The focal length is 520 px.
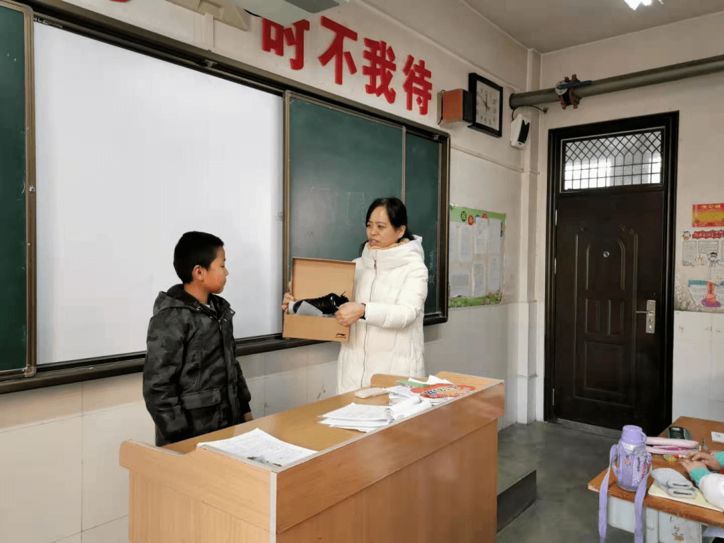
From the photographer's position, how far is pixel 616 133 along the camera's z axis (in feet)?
14.0

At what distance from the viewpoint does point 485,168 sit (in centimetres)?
405

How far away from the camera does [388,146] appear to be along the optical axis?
306 cm

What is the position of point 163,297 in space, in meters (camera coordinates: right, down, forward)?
(-0.63, 0.08, 1.67)

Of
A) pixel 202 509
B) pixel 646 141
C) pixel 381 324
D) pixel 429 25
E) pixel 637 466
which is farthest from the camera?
pixel 646 141

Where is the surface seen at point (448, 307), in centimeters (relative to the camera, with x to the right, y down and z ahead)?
(61, 25, 368)

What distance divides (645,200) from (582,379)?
157cm

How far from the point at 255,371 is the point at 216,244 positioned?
2.66 ft

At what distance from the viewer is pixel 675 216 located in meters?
3.96

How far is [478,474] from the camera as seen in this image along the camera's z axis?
193 centimetres

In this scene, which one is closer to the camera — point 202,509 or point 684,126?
point 202,509

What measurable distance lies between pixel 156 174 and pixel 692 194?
376 cm

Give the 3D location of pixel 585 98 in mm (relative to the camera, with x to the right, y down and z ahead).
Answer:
(1882, -1453, 4395)

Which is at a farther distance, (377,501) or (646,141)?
(646,141)

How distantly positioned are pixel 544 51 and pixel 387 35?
213cm

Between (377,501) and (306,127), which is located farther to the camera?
(306,127)

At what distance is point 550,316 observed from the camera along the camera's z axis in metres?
4.62

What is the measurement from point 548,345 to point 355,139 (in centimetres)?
282

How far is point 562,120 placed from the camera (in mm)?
4516

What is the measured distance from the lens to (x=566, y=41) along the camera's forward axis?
4336 mm

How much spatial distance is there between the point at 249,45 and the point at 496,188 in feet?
8.14

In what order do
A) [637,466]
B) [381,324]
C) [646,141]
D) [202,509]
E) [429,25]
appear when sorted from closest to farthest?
[202,509], [637,466], [381,324], [429,25], [646,141]

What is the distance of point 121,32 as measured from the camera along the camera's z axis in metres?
1.84
